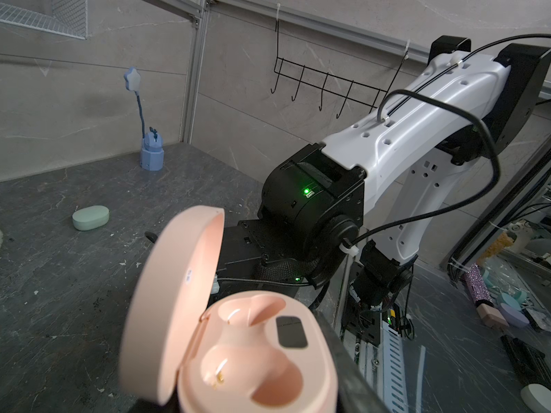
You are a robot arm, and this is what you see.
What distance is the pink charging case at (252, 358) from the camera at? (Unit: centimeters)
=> around 6.7 centimeters
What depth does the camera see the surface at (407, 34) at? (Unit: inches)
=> around 23.0 inches
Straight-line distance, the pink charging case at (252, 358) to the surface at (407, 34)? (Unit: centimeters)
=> around 75.9 centimeters
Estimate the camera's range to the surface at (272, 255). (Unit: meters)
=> around 0.184 meters
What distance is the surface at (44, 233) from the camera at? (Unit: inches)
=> around 15.2 inches
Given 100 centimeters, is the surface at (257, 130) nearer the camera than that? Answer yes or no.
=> yes
